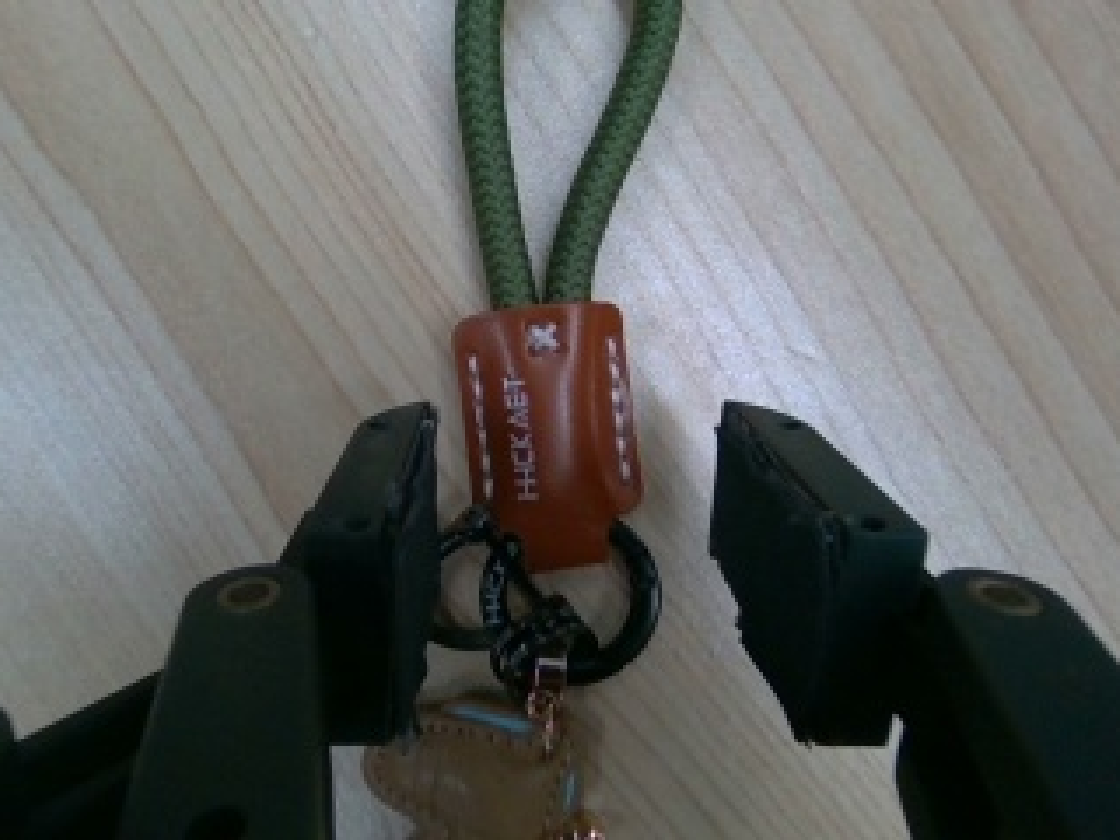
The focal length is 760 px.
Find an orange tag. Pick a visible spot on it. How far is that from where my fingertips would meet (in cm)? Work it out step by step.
Where the fingertips would meet: pixel (573, 463), depth: about 11.2 cm
Orange tag: pixel (544, 355), depth: about 11.0 cm
Forward = object depth - fingertip depth = 11.0 - 11.2 = -0.2 cm
Right of the fingertips: about -0.4 cm
Down from the fingertips: about -1.6 cm
Total distance = sqrt(forward^2 + right^2 + down^2) = sqrt((-0.2)^2 + (-0.4)^2 + (-1.6)^2) = 1.7 cm
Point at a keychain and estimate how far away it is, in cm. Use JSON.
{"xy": [481, 778], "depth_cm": 11.9}
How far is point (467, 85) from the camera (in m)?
0.112
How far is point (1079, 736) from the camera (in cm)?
5.0
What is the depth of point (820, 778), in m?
0.126
